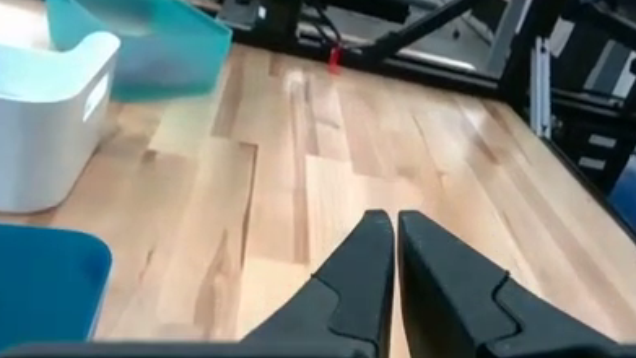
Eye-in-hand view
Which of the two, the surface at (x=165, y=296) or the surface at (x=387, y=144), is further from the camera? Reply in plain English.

The surface at (x=387, y=144) is the more distant one.

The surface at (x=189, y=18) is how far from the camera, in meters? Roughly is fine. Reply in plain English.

Estimated at 0.57 m.

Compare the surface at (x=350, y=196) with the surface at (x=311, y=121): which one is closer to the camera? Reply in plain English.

The surface at (x=350, y=196) is in front.

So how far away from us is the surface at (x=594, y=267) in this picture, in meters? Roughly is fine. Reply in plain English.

It's about 0.43 m away.

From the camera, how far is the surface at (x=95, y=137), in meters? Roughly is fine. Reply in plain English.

I'd estimate 0.39 m.

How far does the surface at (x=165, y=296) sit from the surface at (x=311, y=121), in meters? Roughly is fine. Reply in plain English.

I get 0.29 m.

